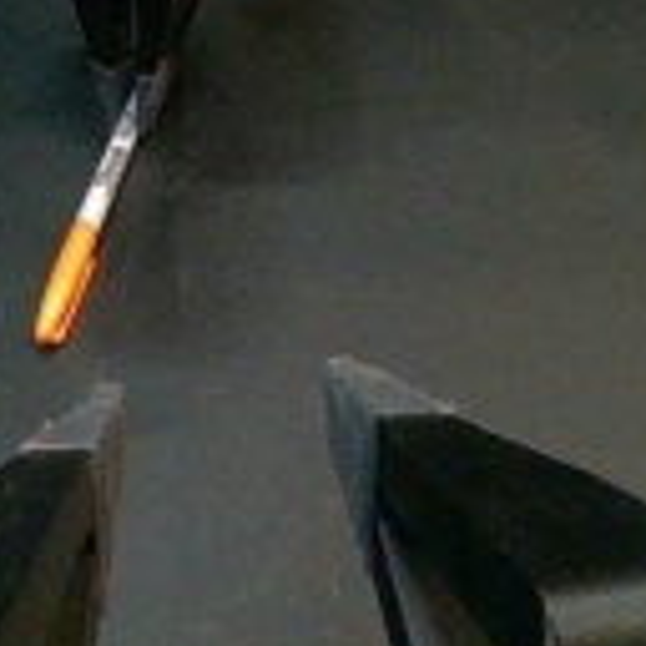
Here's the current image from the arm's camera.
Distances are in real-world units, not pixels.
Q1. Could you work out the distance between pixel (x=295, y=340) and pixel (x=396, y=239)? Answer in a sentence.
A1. I get 66 mm.

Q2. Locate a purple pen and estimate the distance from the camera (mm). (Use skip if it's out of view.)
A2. skip

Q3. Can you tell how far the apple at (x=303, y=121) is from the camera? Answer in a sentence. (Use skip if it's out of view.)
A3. skip

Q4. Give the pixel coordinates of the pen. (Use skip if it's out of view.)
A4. (x=88, y=224)

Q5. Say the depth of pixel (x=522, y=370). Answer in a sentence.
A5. Pixel (x=522, y=370) sits about 358 mm away.

